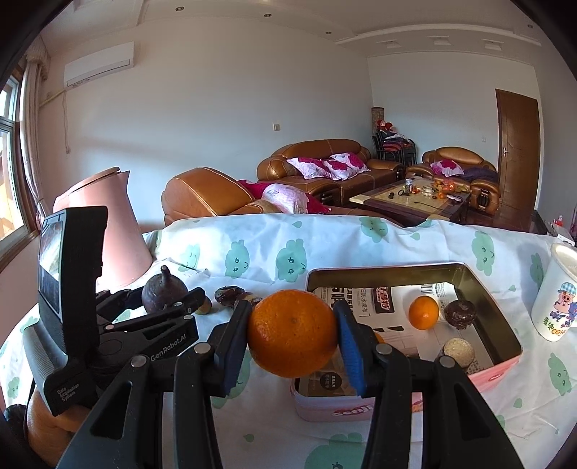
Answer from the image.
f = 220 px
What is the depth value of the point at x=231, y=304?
~25.5 cm
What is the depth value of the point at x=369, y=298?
~24.7 cm
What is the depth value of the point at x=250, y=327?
~9.8 cm
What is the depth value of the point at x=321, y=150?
~284.0 cm
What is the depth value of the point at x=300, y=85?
~259.9 cm
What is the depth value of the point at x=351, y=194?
~235.4 cm
